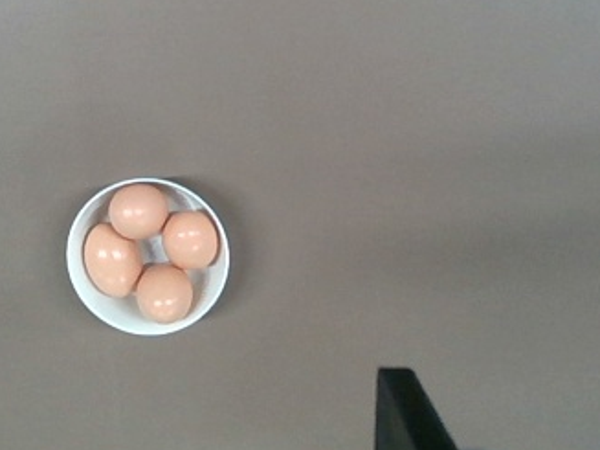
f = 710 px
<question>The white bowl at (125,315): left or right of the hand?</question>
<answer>left</answer>
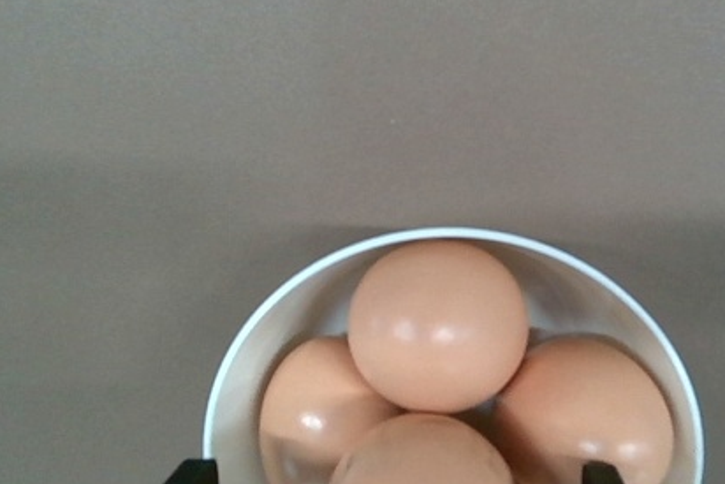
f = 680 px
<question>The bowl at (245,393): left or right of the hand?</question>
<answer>left</answer>
